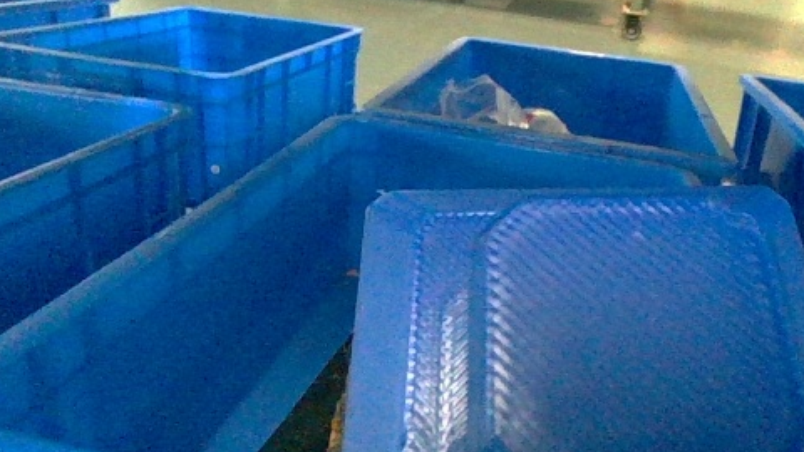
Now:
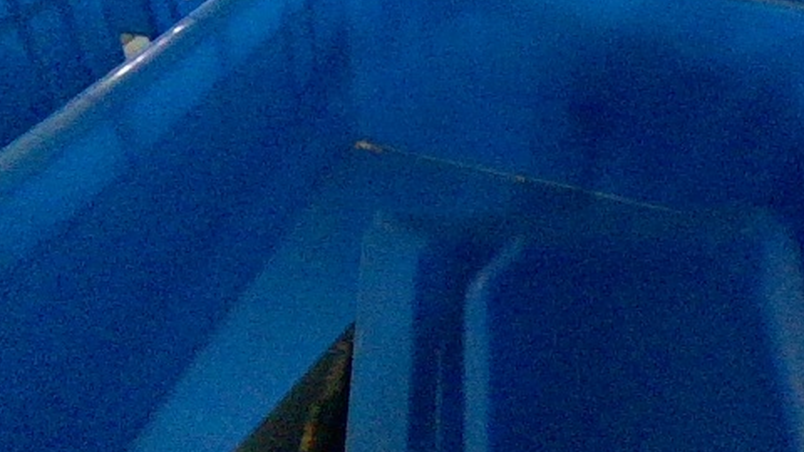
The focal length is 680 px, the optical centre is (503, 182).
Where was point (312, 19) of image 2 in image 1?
[331, 174]
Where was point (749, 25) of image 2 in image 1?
[621, 176]
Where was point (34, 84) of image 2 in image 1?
[133, 214]
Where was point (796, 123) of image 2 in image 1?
hidden
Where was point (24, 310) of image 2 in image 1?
[181, 314]
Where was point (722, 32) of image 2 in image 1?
[604, 181]
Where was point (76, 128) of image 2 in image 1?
[219, 211]
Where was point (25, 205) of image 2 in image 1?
[194, 248]
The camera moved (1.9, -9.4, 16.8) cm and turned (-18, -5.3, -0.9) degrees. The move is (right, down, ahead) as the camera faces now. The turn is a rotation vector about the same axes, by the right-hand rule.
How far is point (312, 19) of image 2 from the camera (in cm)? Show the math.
Same point in image 1: (331, 174)
Lens distortion: small
Corrected for the turn = (331, 174) rotated by (18, 5.3, 0.9) degrees = (391, -48)
Shift in x = 391 − 312 = 79 px
Pixels from centre = 391 − 503 = -112 px
Depth = (focal length × move right − pixels from centre × move ahead) / shift = (680 × 1.9 − (-112) × 16.8) / 79 = (1292 − (-1881.6)) / 79 = 3173.6 / 79 = 40.2 cm
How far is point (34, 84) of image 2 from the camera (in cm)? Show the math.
Same point in image 1: (133, 214)
Lens distortion: small
Corrected for the turn = (133, 214) rotated by (18, 5.3, 0.9) degrees = (201, -6)
Shift in x = 201 − 34 = 167 px
Pixels from centre = 201 − 503 = -302 px
Depth = (focal length × move right − pixels from centre × move ahead) / shift = (680 × 1.9 − (-302) × 16.8) / 167 = (1292 − (-5073.6)) / 167 = 6365.6 / 167 = 38.1 cm
